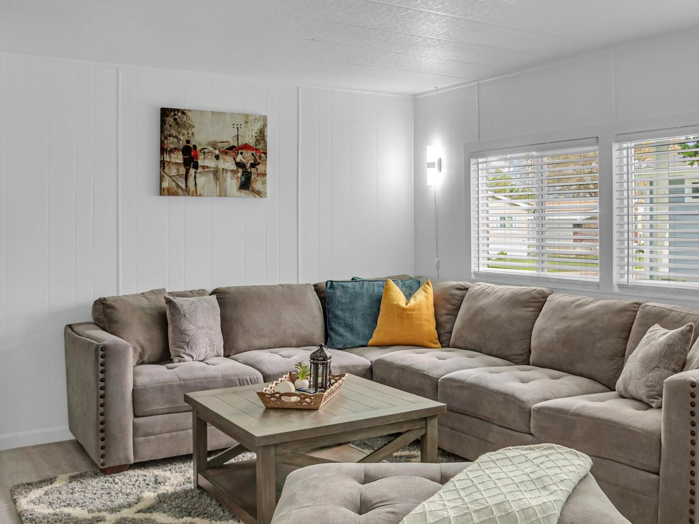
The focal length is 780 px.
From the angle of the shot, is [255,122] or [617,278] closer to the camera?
[617,278]

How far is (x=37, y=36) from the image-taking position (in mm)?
4356

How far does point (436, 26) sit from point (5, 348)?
3.11m

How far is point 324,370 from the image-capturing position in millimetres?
3559

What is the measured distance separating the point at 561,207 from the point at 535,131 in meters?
0.53

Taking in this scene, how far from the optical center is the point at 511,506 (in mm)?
2029

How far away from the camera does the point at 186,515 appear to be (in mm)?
3509

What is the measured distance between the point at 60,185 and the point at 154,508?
223cm

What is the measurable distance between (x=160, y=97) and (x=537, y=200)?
254cm

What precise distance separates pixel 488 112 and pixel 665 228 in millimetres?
1709

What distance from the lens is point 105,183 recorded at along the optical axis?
506cm

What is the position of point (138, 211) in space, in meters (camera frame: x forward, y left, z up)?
(5.16, 1.34, 0.32)

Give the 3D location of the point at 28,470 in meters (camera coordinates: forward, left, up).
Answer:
(4.33, 1.70, -1.11)

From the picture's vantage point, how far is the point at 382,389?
12.5 ft

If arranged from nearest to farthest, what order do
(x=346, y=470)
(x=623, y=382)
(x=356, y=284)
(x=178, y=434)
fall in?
(x=346, y=470) → (x=623, y=382) → (x=178, y=434) → (x=356, y=284)

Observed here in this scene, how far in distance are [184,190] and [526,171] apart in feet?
7.43

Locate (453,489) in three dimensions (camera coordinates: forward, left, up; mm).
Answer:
(2205, -299, -655)

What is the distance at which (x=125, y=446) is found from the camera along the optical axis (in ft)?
13.6

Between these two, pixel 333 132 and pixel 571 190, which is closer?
pixel 571 190

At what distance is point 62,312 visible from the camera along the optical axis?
4.95m

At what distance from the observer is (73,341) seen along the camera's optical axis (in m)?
4.60

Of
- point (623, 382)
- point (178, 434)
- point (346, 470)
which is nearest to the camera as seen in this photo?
point (346, 470)

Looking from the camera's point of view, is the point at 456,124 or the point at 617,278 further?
the point at 456,124
